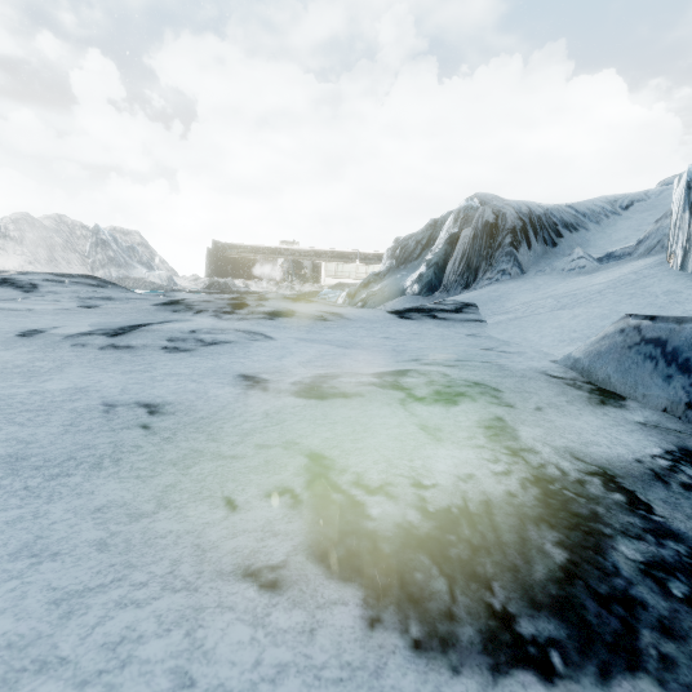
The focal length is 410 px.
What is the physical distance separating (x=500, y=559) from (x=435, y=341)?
3.98 m

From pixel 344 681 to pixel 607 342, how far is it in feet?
9.97

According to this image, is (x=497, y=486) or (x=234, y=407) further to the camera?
(x=234, y=407)

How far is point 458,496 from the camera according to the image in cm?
130

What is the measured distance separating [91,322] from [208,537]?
5.09 metres

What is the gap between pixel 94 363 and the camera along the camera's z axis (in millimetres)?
2811

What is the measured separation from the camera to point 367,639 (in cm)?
82

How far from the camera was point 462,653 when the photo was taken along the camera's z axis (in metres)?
0.83

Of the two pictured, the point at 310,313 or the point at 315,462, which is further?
the point at 310,313

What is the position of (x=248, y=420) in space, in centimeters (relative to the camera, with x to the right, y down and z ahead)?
(-44, 33, 182)

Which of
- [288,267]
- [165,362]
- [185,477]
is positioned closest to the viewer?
[185,477]

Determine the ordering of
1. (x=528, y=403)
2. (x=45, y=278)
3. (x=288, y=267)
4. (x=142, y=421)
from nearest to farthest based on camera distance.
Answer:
(x=142, y=421) < (x=528, y=403) < (x=45, y=278) < (x=288, y=267)

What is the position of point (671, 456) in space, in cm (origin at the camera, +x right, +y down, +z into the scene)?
(141, 48, 187)

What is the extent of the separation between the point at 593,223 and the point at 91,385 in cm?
1333

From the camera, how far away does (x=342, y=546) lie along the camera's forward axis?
1.04 metres

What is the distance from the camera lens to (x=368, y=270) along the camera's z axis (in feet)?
158

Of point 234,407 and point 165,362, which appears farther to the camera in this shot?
point 165,362

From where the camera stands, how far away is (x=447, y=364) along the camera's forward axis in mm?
3059

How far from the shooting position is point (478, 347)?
14.5ft

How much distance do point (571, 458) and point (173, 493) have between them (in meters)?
1.48

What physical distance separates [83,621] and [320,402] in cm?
131

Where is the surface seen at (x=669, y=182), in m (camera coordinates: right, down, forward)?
(16.37, -8.32, 21.47)

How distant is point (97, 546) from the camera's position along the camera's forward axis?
3.34 feet
